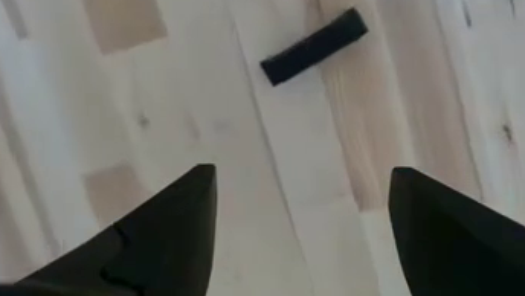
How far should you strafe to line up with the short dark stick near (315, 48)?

2.0 cm to the right

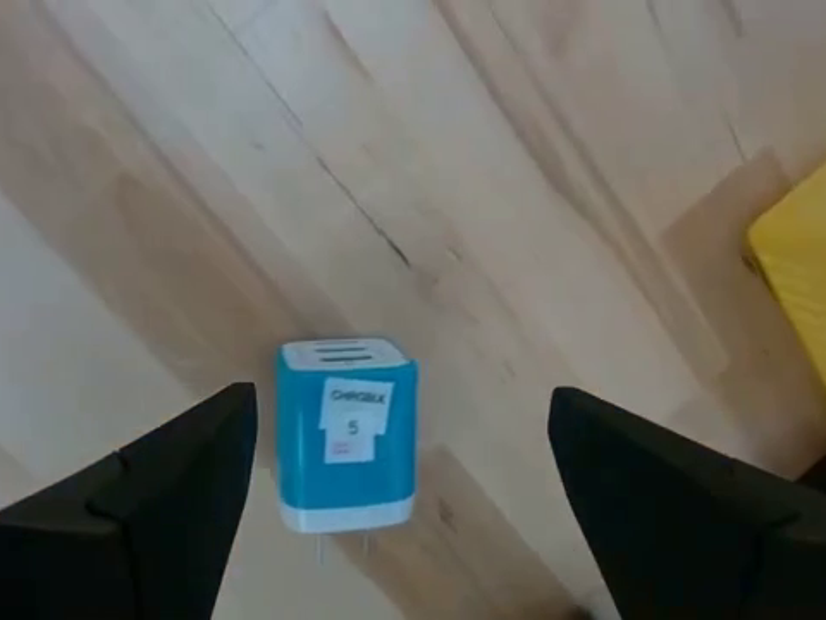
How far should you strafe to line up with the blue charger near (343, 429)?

1.3 cm to the left

